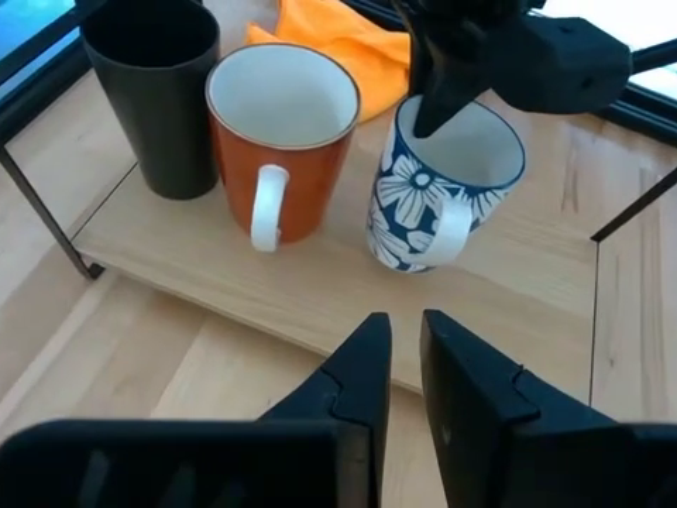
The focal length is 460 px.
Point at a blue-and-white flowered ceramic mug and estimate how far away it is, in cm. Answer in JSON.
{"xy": [421, 234], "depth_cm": 29.1}
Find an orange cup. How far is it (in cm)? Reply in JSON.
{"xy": [284, 98], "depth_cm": 31.2}
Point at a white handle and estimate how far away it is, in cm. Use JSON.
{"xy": [274, 175], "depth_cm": 26.4}
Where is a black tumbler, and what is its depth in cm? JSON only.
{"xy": [151, 37], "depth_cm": 29.7}
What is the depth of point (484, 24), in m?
0.24
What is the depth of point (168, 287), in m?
0.33
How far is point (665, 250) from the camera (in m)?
0.51
